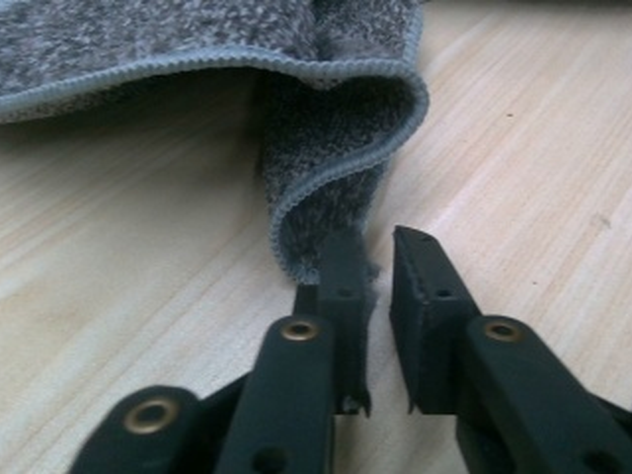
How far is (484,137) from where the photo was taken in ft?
0.47

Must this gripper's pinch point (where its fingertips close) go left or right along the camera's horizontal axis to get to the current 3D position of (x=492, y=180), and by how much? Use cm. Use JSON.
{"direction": "right", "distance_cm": 4.1}

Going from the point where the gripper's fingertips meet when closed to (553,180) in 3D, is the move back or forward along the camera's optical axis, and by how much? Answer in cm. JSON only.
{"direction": "forward", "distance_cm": 2.1}

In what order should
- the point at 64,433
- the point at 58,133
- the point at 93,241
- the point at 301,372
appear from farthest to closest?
1. the point at 58,133
2. the point at 93,241
3. the point at 64,433
4. the point at 301,372

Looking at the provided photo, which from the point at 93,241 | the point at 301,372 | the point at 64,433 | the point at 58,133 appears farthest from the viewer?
the point at 58,133

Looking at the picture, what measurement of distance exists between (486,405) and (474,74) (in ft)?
0.45

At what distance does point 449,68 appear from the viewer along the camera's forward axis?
16.3 cm

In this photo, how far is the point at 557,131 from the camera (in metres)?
0.14

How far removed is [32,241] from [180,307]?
0.05m

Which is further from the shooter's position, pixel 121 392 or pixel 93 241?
pixel 93 241

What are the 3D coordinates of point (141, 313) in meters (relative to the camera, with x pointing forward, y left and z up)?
(0.112, 0.045, -0.020)

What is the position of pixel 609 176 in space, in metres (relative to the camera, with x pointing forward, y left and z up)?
(0.134, -0.095, 0.020)

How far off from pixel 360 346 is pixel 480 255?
6.1 centimetres

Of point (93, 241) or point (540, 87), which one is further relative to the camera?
point (540, 87)

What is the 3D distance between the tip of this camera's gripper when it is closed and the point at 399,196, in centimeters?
2.9

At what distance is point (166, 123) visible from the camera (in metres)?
0.15

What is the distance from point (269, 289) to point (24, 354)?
0.200 ft

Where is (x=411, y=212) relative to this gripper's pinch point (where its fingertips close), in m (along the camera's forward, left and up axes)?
(0.015, -0.014, 0.015)

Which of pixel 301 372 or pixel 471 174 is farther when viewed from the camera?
pixel 471 174

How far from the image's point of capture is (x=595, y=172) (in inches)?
5.33

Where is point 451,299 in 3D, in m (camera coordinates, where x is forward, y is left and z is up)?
(0.072, -0.023, -0.011)

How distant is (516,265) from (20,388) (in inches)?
5.09

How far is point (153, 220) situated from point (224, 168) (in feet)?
0.09

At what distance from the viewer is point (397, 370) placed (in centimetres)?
10.2

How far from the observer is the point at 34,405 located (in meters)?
0.10

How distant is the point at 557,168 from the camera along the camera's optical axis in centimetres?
13.6

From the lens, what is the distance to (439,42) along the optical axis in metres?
0.17
